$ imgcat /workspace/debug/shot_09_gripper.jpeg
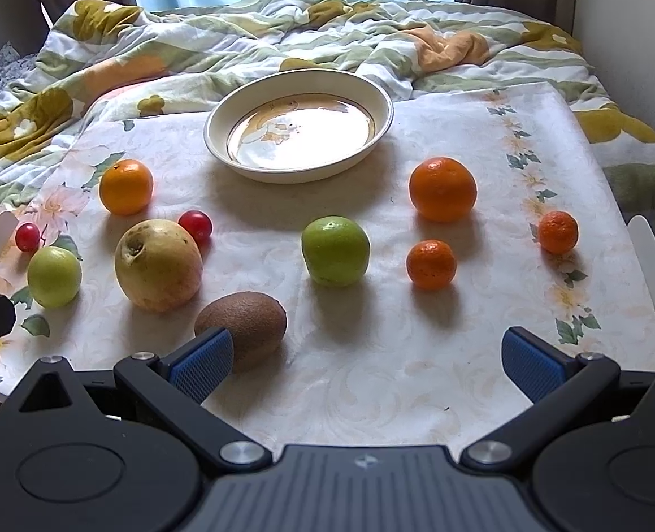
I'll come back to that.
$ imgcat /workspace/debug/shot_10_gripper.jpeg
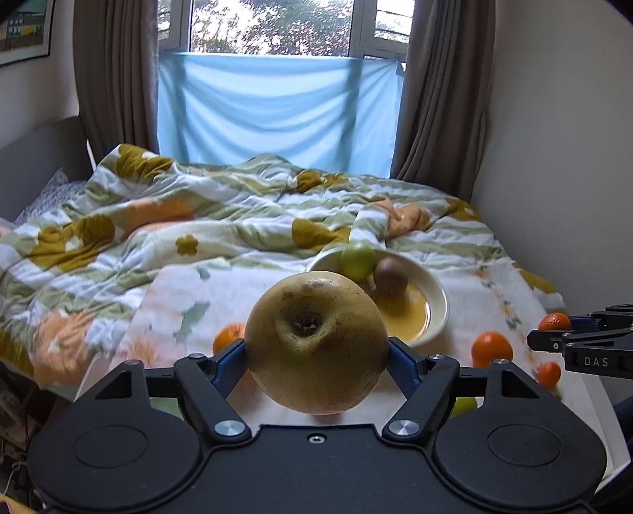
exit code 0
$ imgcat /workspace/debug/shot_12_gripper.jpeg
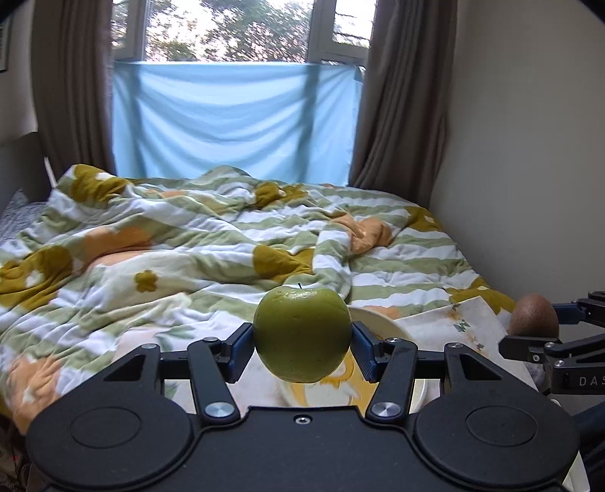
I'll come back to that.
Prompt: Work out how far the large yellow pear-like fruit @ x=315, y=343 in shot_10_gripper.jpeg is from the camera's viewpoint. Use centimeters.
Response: Relative to the camera, the large yellow pear-like fruit @ x=315, y=343 in shot_10_gripper.jpeg sits at a depth of 11.1 centimetres.

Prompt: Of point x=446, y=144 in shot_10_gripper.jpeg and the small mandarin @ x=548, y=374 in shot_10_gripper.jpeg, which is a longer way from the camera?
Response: Looking at point x=446, y=144 in shot_10_gripper.jpeg and the small mandarin @ x=548, y=374 in shot_10_gripper.jpeg, the one further back is point x=446, y=144 in shot_10_gripper.jpeg.

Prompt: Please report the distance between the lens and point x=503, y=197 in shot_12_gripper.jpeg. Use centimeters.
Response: The photo places point x=503, y=197 in shot_12_gripper.jpeg at a depth of 86.5 centimetres.

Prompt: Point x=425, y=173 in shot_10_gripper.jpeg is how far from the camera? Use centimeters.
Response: From where the picture was taken, point x=425, y=173 in shot_10_gripper.jpeg is about 141.6 centimetres away.

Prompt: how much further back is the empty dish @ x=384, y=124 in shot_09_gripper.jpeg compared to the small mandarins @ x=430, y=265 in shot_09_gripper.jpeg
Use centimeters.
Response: Compared with the small mandarins @ x=430, y=265 in shot_09_gripper.jpeg, the empty dish @ x=384, y=124 in shot_09_gripper.jpeg is farther from the lens by 10.9 centimetres.

